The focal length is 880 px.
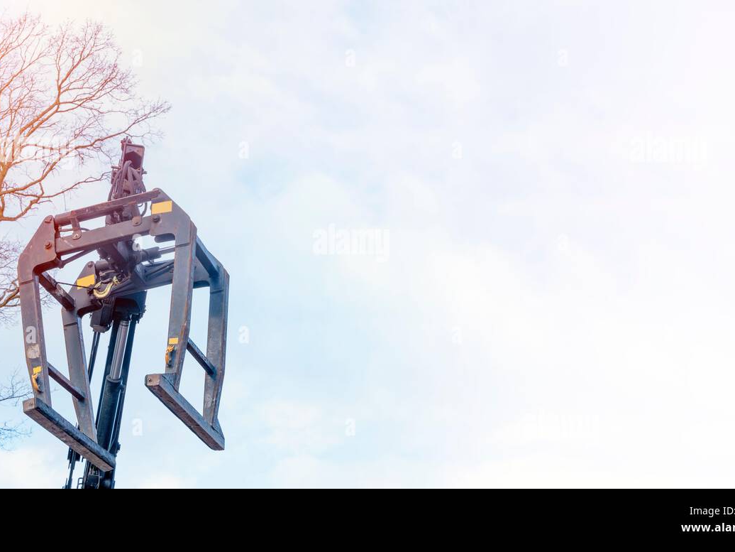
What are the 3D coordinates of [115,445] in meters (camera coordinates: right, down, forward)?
(-2.79, 1.86, 9.66)

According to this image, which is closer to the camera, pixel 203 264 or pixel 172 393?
pixel 172 393

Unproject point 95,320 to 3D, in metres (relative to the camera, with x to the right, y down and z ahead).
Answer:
(-3.10, 0.50, 9.96)

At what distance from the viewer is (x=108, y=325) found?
9991 mm

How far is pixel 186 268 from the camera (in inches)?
338

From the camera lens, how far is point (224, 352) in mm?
9401

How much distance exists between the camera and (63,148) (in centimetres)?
1560

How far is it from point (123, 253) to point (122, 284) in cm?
46

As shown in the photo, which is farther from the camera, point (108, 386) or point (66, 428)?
point (108, 386)

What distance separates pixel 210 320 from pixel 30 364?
6.23 ft

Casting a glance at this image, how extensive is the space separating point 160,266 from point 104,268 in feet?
2.05

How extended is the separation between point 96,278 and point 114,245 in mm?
793

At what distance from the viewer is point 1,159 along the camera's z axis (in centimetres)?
1518

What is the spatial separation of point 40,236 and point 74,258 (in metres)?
0.42

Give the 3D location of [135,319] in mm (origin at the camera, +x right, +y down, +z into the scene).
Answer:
(-2717, 504, 10214)

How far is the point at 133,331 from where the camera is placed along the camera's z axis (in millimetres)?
10245

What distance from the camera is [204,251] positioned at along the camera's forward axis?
30.9 feet

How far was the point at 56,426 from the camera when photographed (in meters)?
8.16

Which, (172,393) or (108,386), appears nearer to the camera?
(172,393)

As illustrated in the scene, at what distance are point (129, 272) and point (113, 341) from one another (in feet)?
3.08
